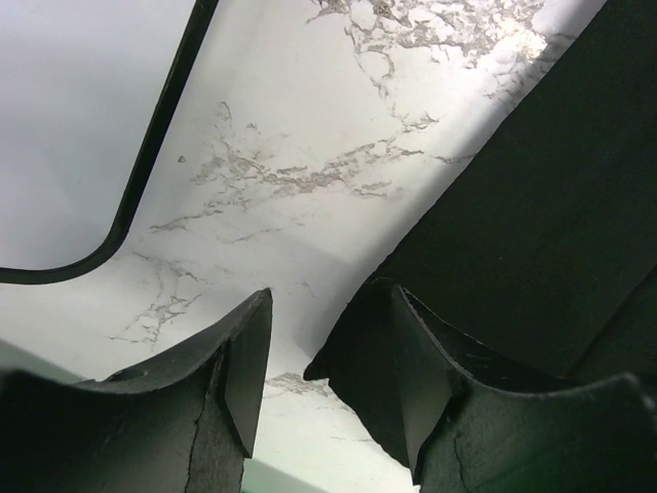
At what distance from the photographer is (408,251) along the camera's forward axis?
0.158m

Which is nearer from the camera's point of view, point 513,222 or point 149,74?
point 149,74

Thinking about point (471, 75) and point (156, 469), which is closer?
point (156, 469)

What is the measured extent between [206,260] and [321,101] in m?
0.079

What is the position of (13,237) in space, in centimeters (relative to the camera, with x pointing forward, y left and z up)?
(12.3, 9.9, 0.3)

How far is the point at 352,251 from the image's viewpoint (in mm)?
163

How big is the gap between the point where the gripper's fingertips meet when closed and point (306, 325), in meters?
0.032

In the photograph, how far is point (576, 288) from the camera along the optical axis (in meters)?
0.158

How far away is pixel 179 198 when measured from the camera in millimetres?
159

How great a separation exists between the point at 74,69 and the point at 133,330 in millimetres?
115

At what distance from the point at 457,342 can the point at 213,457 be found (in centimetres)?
5.8

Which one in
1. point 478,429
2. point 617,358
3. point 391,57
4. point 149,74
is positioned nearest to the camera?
point 478,429

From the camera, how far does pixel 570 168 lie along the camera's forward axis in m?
0.143

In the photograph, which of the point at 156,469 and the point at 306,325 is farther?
the point at 306,325

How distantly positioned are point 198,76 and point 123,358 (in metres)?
0.131

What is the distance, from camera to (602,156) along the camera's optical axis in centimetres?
14.1

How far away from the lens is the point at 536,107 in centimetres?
13.7

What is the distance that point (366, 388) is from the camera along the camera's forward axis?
179 millimetres

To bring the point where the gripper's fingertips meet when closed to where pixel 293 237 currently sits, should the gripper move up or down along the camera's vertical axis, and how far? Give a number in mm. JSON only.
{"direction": "up", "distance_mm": 23}

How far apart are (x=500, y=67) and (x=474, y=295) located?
0.085 meters

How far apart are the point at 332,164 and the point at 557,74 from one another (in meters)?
0.083

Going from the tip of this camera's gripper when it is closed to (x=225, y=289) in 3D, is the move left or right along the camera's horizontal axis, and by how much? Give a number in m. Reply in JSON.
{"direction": "left", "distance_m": 0.045}

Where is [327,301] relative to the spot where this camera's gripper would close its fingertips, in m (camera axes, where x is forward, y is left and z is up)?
(0.022, 0.001, -0.004)

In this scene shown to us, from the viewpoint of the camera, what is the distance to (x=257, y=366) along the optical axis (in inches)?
4.69

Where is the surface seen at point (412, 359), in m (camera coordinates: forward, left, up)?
(0.111, -0.022, -0.031)

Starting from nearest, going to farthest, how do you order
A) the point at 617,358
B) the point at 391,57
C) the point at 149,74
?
1. the point at 149,74
2. the point at 391,57
3. the point at 617,358

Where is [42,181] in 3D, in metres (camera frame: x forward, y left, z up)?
(0.118, 0.087, 0.020)
